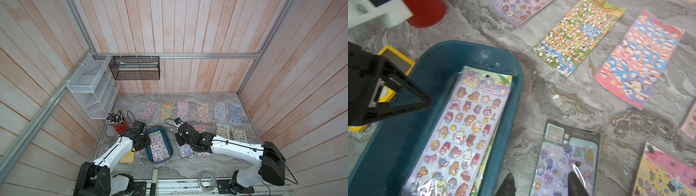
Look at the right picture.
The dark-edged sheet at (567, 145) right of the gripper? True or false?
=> True.
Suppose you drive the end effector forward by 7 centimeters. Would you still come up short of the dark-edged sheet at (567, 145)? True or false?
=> True.
